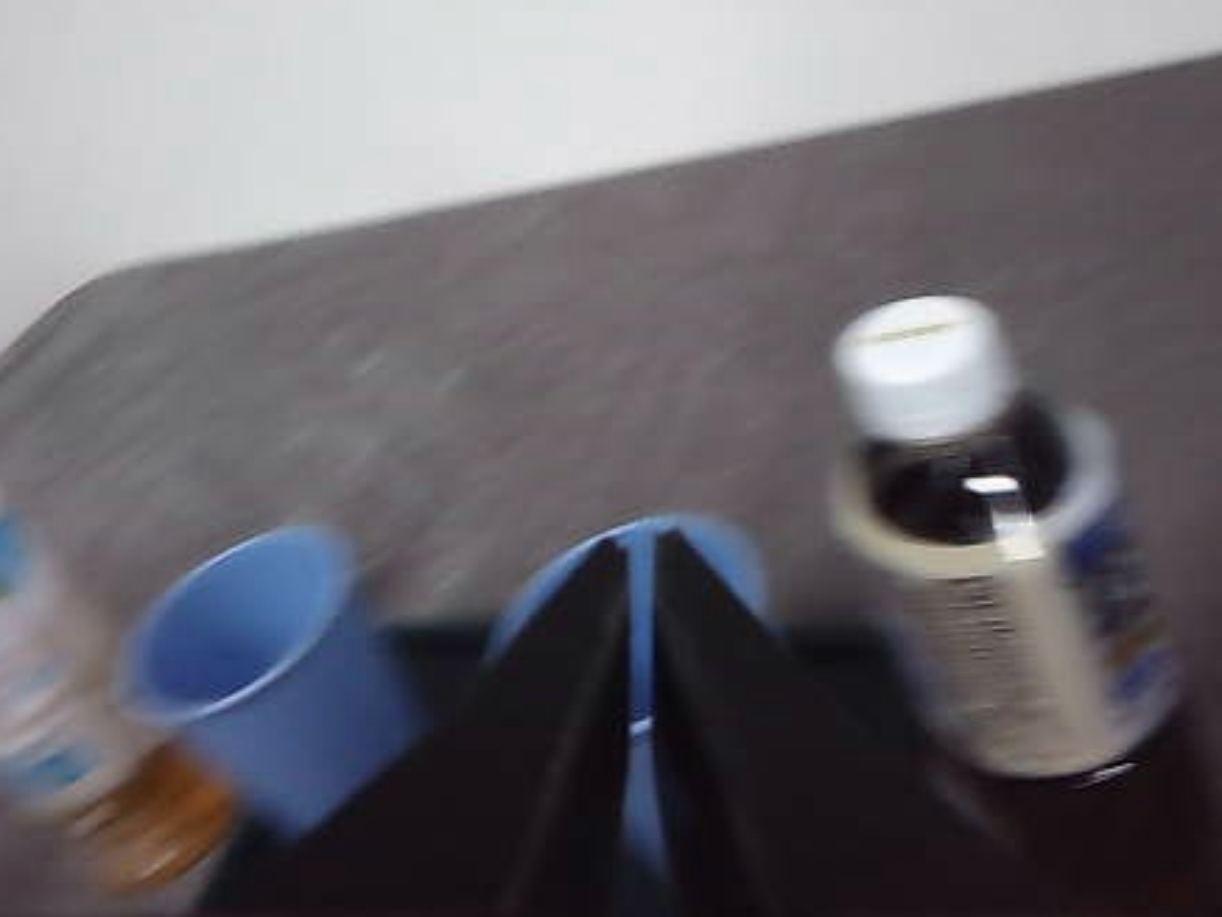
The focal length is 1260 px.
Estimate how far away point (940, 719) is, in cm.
31.1
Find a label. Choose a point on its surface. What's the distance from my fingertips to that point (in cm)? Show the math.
Where the fingertips would meet: at (644, 578), depth ≈ 12.3 cm
Label: at (1044, 669), depth ≈ 28.5 cm
Ahead = object depth − fingertip depth = 28.5 − 12.3 = 16.2 cm
Right of the fingertips ≈ 9.1 cm
Down from the fingertips ≈ 5.9 cm
Straight-line distance = √(ahead² + right² + down²) = √(16.2² + 9.1² + 5.9²) = 19.5 cm
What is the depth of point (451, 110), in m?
0.885
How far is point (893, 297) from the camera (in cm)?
63.8
